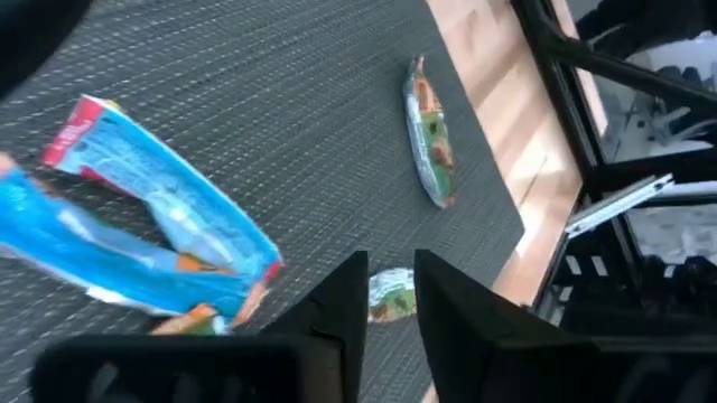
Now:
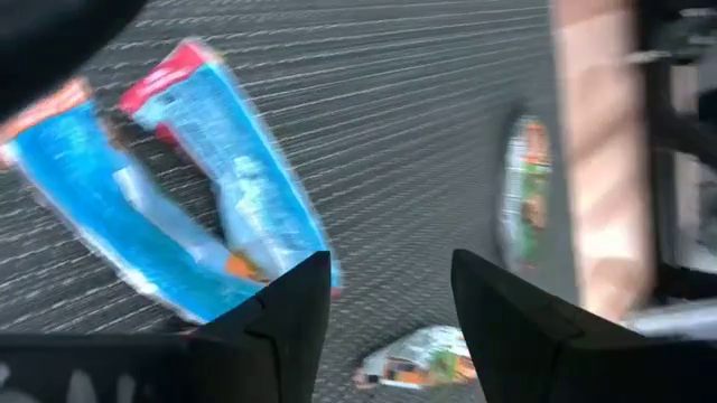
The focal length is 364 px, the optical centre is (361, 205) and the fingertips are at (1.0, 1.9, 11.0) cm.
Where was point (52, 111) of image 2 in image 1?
out of view
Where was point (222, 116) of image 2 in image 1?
[134, 148]
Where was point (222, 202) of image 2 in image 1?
[156, 215]
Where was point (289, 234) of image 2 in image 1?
[222, 226]
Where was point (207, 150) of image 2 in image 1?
[129, 177]
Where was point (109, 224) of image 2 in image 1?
[66, 256]
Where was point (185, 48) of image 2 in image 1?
[85, 102]
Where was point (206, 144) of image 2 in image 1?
[127, 173]
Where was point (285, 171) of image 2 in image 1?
[205, 178]
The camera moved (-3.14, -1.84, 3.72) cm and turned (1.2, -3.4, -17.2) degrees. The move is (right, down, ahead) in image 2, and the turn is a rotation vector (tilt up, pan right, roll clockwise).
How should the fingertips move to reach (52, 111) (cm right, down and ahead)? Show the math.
Same point in image 1: out of view, so can't triangulate
Depth ~ 11.4 cm
Right of the camera = (x - centre x) * depth / focal length = (52 - 361) * 11.4 / 364 = -9.7 cm
Down from the camera = (y - centre y) * depth / focal length = (111 - 205) * 11.4 / 364 = -2.9 cm
Offset = (right, down, depth) - fingertips = (-9.7, -2.9, 11.4) - (1.0, 1.9, 11.0) = (-10.7, -4.8, 0.4) cm
Between the fingers? no
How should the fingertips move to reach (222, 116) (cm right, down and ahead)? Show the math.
Same point in image 1: (134, 148)
Lens distortion: small
Without the rotation = (134, 148) rotated by (-1.2, 3.4, 17.2) degrees = (188, 98)
Disparity in x = 188 - 222 = -34 px
Pixels from centre = 188 - 361 = -173 px
Depth = (focal length * move right - pixels from centre * move ahead) / disparity = (364 * (-3.14) - (-173) * 3.72) / (-34) = (-1142.96 - (-643.56)) / (-34) = -499.4 / (-34) = 14.7 cm
Right of the camera = (x - centre x) * depth / focal length = (222 - 361) * 14.7 / 364 = -5.6 cm
Down from the camera = (y - centre y) * depth / focal length = (116 - 205) * 14.7 / 364 = -3.6 cm
Offset = (right, down, depth) - fingertips = (-5.6, -3.6, 14.7) - (1.0, 1.9, 11.0) = (-6.6, -5.5, 3.7) cm
Between the fingers? no
